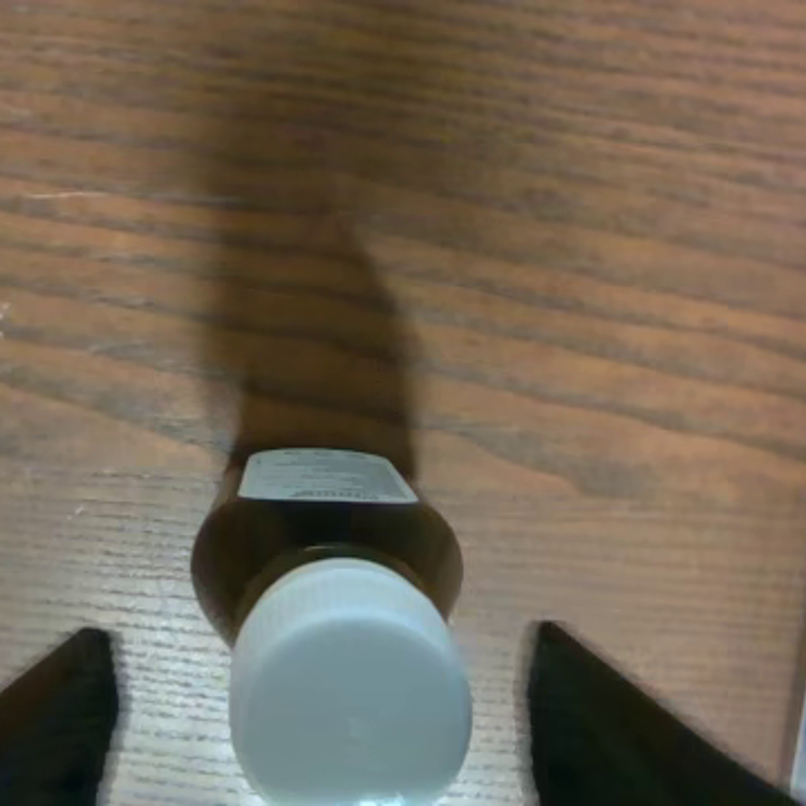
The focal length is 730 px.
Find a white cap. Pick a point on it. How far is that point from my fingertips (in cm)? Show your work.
Where the fingertips would meet: at (296, 662), depth ≈ 9.5 cm
White cap: at (350, 695), depth ≈ 8.2 cm
Forward = object depth - fingertip depth = 8.2 - 9.5 = -1.3 cm
Right of the fingertips ≈ 0.6 cm
Down from the fingertips ≈ -0.1 cm
Straight-line distance = √(forward² + right² + down²) = √((-1.3)² + 0.6² + (-0.1)²) = 1.4 cm
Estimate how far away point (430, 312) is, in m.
0.19
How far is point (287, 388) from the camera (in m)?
0.19
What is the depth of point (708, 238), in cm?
19.1
